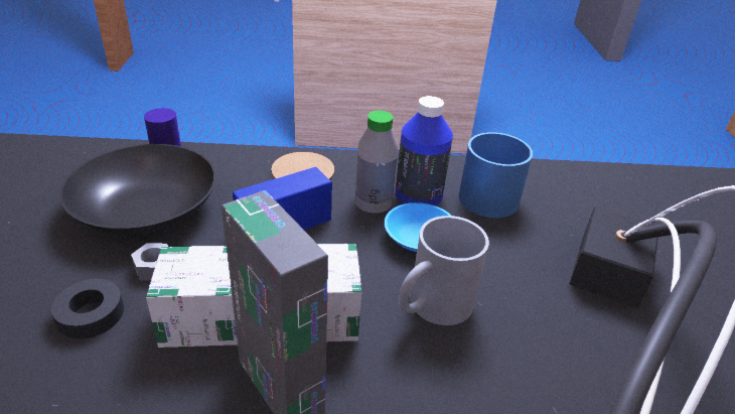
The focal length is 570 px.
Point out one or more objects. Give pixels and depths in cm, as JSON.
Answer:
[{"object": "box", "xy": [278, 306], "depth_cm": 39.1}, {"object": "mug", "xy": [491, 179], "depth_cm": 70.5}, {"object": "bottle", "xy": [424, 154], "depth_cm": 69.6}]

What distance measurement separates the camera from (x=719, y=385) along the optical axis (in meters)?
0.548

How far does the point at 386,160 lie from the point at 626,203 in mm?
352

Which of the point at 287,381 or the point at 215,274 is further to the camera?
the point at 215,274

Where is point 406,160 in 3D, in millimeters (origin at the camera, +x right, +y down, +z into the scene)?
(49, -59, 714)

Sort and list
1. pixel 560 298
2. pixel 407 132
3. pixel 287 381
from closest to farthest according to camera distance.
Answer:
pixel 287 381 < pixel 560 298 < pixel 407 132

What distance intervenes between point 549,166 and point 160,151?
0.558 m

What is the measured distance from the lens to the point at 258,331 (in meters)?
0.452

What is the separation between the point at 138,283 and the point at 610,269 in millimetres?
508

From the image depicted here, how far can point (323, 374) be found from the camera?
46.3 centimetres

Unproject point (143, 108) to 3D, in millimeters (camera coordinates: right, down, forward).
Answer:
(-954, -421, 2393)

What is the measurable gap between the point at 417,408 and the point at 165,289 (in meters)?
0.250

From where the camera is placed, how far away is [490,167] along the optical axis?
0.696 metres

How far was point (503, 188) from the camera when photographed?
27.99 inches

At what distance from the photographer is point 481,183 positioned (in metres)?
0.715

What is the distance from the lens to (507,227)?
2.379ft

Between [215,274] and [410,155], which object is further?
[410,155]

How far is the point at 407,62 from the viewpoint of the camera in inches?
79.11
